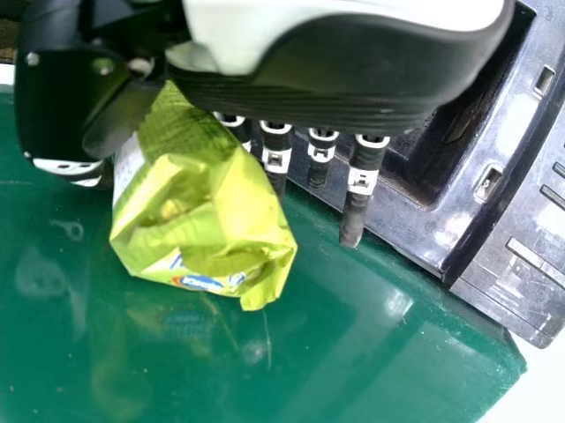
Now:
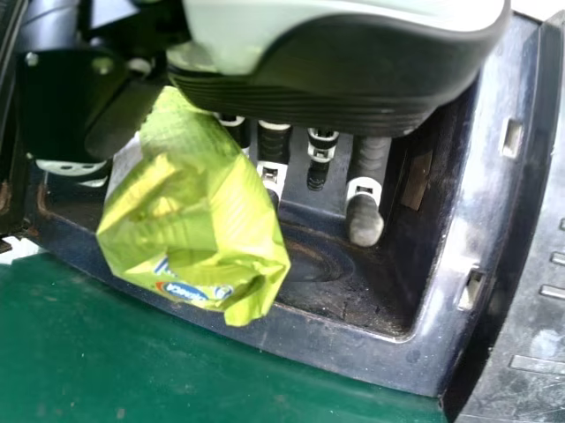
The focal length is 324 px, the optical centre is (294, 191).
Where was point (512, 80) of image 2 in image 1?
[552, 39]
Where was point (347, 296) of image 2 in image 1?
hidden
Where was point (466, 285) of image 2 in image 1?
[485, 179]
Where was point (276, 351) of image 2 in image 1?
[326, 193]
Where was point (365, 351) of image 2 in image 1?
[395, 209]
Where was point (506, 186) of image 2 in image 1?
[531, 114]
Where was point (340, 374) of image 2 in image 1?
[370, 227]
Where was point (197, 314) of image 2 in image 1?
hidden
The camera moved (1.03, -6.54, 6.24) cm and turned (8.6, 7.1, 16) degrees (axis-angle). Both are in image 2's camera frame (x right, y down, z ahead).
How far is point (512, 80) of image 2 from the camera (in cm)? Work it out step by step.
In image 1: (552, 39)
Lens distortion: too large to triangulate
Depth ~ 15.6 cm
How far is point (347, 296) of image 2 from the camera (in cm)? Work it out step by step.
In image 1: hidden, so can't triangulate
Depth ~ 23.5 cm
